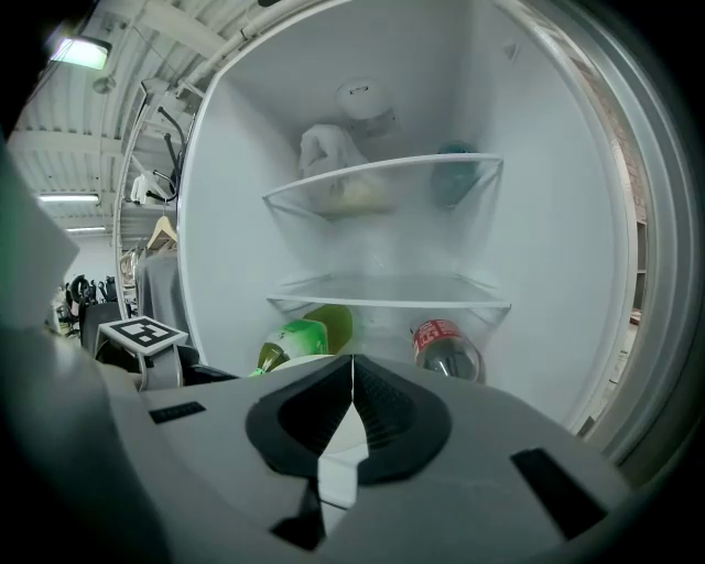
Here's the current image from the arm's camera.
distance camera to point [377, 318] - 52.7 cm
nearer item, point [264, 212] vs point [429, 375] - point [429, 375]
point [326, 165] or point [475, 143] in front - point [475, 143]
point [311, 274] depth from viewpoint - 45.3 cm
